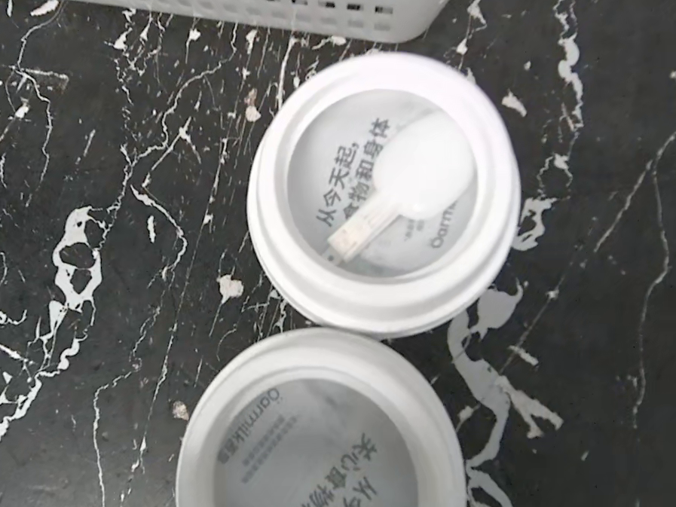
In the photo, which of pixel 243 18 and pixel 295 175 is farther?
pixel 243 18

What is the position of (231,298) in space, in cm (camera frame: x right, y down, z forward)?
(-4.5, 1.8, 20.4)

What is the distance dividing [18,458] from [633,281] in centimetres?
24.9

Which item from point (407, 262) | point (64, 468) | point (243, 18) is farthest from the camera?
point (243, 18)

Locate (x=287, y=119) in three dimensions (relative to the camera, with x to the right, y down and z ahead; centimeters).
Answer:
(-1.5, -3.4, 14.2)

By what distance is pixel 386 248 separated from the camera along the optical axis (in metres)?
0.141

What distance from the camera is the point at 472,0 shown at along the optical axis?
23.7 cm

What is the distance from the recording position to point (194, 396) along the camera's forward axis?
19.4cm

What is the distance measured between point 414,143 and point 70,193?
159 millimetres

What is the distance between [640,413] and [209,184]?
181mm

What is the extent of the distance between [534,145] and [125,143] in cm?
17.4

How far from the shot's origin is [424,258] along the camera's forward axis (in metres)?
0.140

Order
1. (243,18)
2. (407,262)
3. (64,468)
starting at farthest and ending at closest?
(243,18)
(64,468)
(407,262)

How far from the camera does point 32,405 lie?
0.193 metres

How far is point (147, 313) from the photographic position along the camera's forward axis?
0.665ft

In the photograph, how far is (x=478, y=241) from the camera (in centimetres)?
13.4

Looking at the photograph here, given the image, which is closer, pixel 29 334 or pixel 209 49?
pixel 29 334

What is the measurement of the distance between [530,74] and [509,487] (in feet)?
0.497

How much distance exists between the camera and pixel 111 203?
21.5cm

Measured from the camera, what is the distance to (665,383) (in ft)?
0.648

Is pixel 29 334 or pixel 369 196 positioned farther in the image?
pixel 29 334

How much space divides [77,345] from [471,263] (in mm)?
162

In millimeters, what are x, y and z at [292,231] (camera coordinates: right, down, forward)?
(-13, -5, 134)
